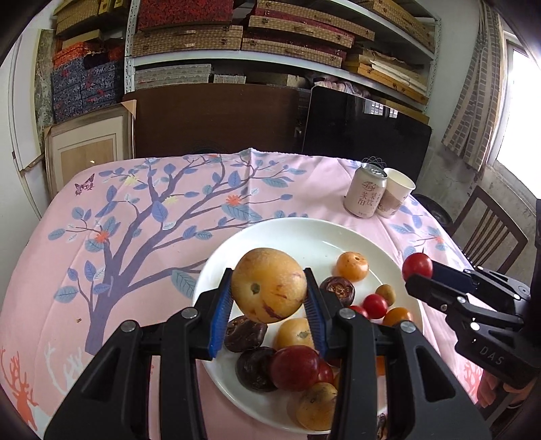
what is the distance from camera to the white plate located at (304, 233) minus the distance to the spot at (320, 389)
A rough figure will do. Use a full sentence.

The extra depth of the white plate located at (304, 233) over the spot at (320, 389) is 17 centimeters.

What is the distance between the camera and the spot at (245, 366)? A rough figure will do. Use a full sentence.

The distance between the lens and the spot at (245, 366) is 13 centimeters.

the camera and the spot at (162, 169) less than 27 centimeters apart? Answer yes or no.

no

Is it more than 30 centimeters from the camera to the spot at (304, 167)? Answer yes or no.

yes

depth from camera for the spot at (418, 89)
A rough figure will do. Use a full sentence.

Relative to the camera, the spot at (418, 89) sits at a depth of 90 centimeters.

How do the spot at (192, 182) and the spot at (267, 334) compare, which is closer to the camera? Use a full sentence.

In the comparison between the spot at (192, 182) and the spot at (267, 334), the closer to the camera is the spot at (267, 334).

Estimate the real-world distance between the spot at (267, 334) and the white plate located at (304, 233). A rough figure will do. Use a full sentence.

The straight-line distance between the spot at (267, 334) and the white plate located at (304, 233) is 14 centimeters.

